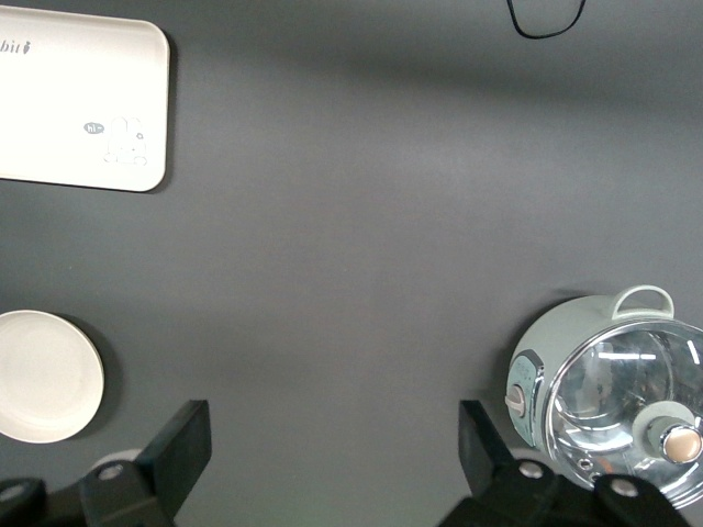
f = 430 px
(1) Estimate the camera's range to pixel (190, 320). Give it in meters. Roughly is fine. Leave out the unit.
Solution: 0.62
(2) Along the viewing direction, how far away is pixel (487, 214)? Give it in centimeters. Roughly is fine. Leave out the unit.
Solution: 60
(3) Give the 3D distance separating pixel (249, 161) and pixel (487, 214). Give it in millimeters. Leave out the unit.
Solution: 340
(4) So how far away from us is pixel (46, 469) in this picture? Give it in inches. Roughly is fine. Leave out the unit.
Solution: 26
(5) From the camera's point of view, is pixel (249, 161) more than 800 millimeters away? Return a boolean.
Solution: False
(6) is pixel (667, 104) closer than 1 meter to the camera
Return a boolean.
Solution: True
